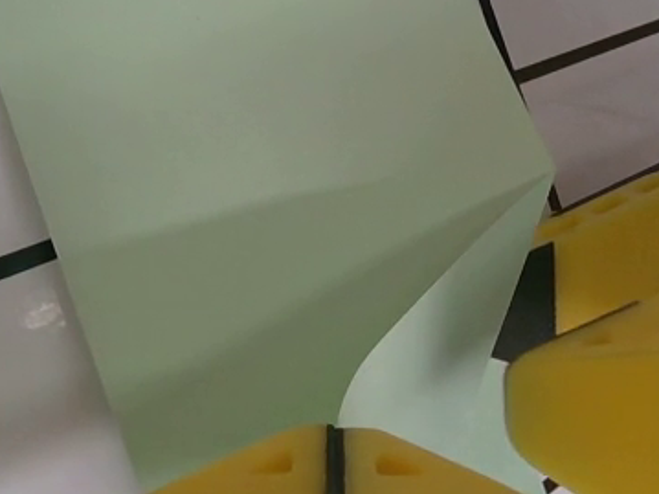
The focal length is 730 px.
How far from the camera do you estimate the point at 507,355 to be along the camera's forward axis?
157 millimetres

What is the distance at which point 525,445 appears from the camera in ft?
0.359

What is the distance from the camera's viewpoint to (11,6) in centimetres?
13.4

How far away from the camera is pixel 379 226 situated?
17.0cm

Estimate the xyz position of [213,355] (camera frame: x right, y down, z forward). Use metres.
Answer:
(-0.024, 0.022, 0.149)

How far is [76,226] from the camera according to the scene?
0.138 metres

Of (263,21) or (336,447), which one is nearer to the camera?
(336,447)

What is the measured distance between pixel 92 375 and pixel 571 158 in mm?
137

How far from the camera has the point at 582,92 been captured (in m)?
0.205

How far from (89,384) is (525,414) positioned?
0.080 meters

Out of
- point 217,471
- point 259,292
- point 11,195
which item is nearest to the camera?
point 217,471

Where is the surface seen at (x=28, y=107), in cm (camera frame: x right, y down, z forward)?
(-5.7, -2.6, 13.5)

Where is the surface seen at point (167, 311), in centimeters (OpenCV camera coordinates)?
(-3.2, 1.3, 14.6)

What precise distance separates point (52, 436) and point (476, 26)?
0.456ft

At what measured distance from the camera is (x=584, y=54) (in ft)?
0.678

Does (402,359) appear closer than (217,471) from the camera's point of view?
No

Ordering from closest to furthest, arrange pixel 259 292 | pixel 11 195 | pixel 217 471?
pixel 217 471 → pixel 11 195 → pixel 259 292

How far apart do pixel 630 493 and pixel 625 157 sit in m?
0.137

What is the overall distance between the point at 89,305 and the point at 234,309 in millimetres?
29

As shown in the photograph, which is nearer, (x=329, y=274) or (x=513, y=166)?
(x=329, y=274)

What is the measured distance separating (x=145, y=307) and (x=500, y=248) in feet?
0.246

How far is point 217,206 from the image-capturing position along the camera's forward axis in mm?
151

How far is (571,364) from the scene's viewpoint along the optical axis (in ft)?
0.331
